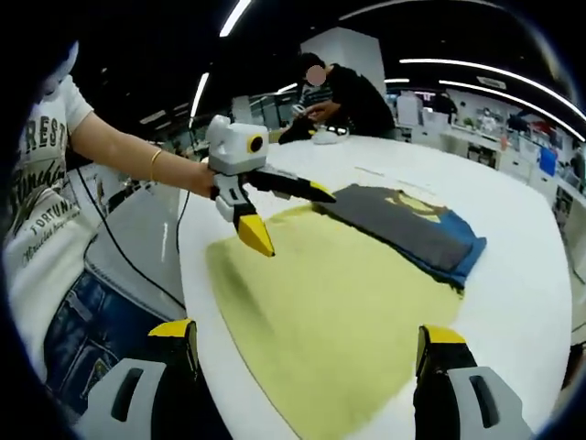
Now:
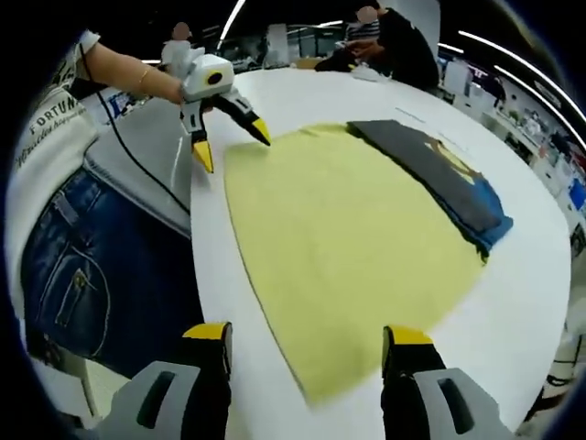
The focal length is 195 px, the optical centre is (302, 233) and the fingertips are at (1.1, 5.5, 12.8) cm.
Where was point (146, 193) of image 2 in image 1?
[143, 294]
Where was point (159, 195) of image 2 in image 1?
[155, 294]
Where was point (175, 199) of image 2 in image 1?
[169, 295]
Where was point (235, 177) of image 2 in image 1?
[219, 274]
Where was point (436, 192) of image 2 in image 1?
[403, 248]
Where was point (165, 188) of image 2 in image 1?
[158, 287]
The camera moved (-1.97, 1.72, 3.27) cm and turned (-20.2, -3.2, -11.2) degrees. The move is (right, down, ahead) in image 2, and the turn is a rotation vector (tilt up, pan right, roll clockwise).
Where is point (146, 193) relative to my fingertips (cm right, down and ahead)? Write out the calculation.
Same point in image 1: (143, 294)
Lens distortion: too large to triangulate
Depth by eye ≈ 17.3 cm
Right of the camera ≈ -18.7 cm
Down from the camera ≈ -4.7 cm
Offset = (right, down, depth) - fingertips = (-18.7, -4.7, 17.3) - (1.1, 5.5, 12.8) = (-19.8, -10.2, 4.5) cm
Between the fingers? no
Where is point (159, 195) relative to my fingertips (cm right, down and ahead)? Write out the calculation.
Same point in image 1: (155, 294)
Lens distortion: too large to triangulate
Depth by eye ≈ 20.0 cm
Right of the camera ≈ -18.6 cm
Down from the camera ≈ -4.9 cm
Offset = (right, down, depth) - fingertips = (-18.6, -4.9, 20.0) - (1.1, 5.5, 12.8) = (-19.7, -10.4, 7.2) cm
Between the fingers? no
